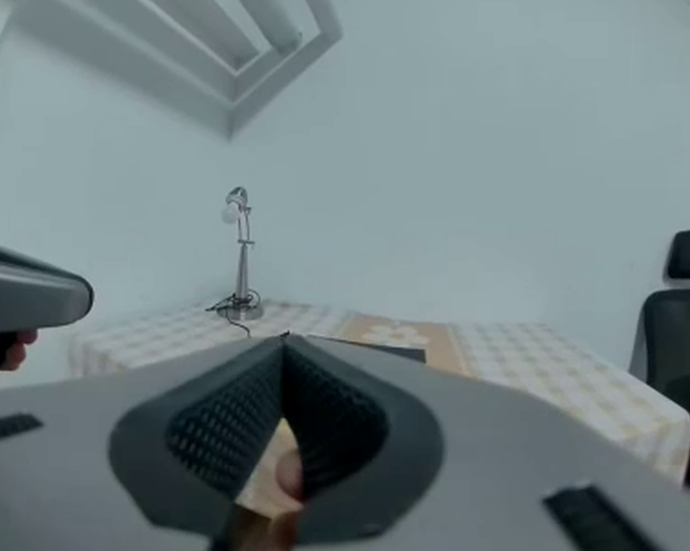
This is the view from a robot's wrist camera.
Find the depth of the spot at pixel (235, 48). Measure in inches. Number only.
35.0
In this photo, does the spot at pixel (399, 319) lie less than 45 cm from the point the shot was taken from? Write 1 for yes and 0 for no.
0
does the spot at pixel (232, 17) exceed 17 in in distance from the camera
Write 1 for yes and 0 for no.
1
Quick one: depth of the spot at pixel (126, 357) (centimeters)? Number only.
46.8
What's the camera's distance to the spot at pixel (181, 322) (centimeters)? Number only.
72.7
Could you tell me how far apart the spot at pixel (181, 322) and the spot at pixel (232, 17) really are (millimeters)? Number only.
1193
